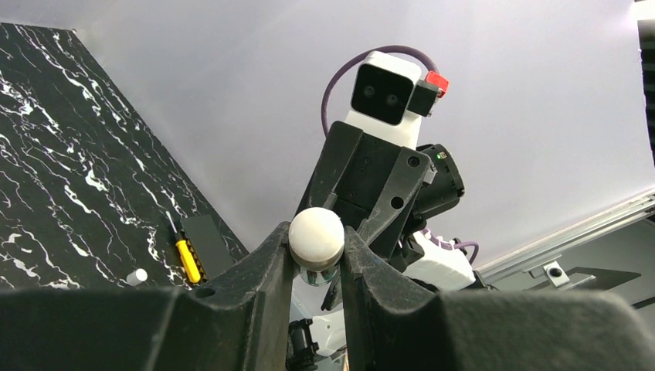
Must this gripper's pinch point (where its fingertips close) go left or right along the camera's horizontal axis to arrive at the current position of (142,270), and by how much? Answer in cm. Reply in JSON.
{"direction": "left", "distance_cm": 27.6}

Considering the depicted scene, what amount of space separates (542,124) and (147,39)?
35.26 inches

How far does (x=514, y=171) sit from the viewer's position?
2.581 feet

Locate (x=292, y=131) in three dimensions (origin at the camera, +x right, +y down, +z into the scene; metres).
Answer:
(-0.068, -0.133, 0.785)

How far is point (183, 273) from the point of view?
2.020 ft

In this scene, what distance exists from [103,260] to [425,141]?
2.160 ft

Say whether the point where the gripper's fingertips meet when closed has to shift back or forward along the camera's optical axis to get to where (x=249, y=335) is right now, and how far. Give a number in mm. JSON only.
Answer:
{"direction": "back", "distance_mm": 90}

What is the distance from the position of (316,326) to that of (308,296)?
0.36 metres

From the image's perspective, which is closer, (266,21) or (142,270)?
(142,270)

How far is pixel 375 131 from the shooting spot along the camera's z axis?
25.5 cm

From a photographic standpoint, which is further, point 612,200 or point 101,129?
point 612,200

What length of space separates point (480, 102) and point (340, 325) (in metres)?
0.55

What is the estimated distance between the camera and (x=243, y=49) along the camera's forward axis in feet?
2.38

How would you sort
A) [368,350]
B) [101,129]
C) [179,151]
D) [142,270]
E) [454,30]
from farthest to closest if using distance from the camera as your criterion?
[179,151], [454,30], [101,129], [142,270], [368,350]

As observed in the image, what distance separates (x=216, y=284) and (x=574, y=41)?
2.836 ft

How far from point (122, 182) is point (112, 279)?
192mm

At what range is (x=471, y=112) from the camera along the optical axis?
2.426 ft

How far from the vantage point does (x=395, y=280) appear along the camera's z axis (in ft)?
0.27

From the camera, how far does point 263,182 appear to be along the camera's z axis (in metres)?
0.83

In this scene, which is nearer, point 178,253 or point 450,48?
point 178,253

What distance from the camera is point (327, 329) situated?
1.979 feet

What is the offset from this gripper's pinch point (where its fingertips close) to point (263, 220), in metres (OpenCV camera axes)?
(-0.150, 0.065, 0.721)

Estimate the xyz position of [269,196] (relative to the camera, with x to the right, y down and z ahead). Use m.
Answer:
(-0.130, 0.020, 0.846)

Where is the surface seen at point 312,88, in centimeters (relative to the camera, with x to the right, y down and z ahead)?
(-2.0, -22.5, 74.9)

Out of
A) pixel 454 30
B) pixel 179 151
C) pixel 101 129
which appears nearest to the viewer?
pixel 101 129

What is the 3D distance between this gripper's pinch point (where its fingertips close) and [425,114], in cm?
14.0

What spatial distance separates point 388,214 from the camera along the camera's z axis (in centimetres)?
20.7
